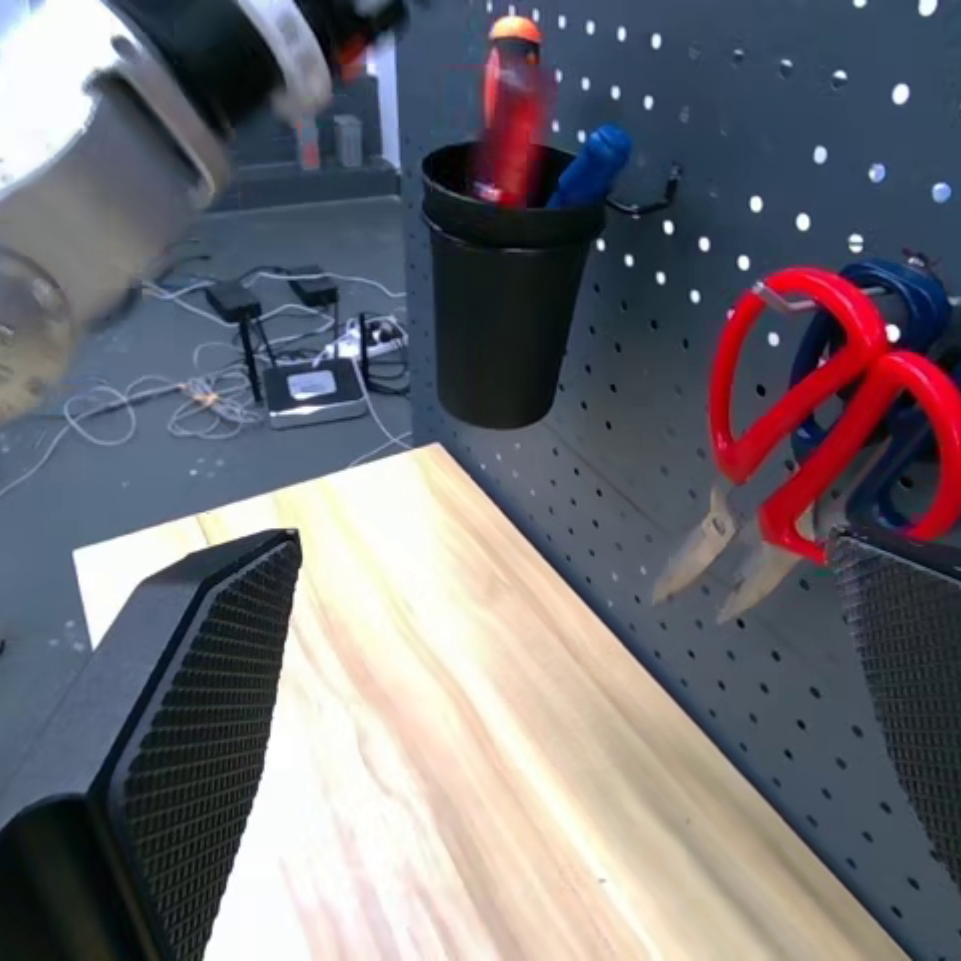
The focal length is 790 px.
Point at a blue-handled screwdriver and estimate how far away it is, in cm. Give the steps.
Location: (593, 161)
Opposite edges: (572, 207), (618, 127)
Size in pixels = √((618 - 572)² + (207 - 127)²) = 92 px
Real size ≈ 3.3 cm
Distance from the camera = focal length · real size / size in pixels = 790 · 3.3 / 92 = 28.3 cm
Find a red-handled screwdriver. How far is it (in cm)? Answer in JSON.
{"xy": [507, 121], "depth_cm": 30.0}
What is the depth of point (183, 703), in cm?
6.9
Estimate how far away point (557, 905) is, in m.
0.351
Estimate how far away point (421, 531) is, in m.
0.561
